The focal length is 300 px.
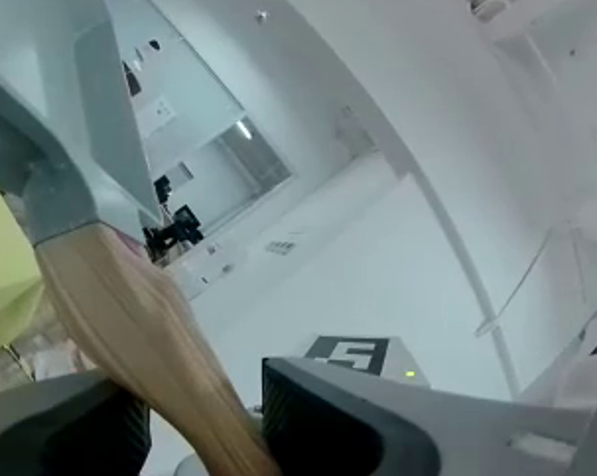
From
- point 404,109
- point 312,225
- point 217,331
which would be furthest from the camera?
point 312,225

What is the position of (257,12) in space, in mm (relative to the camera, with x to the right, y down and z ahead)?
(-312, -2557, 2885)

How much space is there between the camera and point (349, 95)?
5.248 feet

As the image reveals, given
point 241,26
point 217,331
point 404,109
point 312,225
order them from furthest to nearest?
point 241,26 > point 312,225 > point 404,109 > point 217,331

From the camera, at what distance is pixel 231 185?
6.228 m

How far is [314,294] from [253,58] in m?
3.086

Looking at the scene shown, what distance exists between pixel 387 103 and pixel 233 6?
9.638 feet

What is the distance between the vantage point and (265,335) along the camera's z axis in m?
1.360

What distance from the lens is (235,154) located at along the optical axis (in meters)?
6.155

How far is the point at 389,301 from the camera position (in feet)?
5.155

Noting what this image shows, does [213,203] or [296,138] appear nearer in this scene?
[296,138]

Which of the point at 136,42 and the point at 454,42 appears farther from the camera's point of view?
the point at 136,42

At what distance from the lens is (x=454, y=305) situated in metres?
1.723

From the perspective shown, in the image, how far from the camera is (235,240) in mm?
2427

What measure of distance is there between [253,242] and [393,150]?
1590 millimetres

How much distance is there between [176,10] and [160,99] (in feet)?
4.185

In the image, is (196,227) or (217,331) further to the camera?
(196,227)

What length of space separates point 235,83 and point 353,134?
1514 mm

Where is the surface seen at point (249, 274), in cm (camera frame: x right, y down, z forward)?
(-30.7, 23.7, 190.0)

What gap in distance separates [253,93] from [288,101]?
43.4cm

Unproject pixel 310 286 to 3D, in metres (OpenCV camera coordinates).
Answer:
(0.059, 0.225, 1.428)

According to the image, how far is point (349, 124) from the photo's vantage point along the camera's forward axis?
345.5 cm

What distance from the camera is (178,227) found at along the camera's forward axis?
17.184 ft
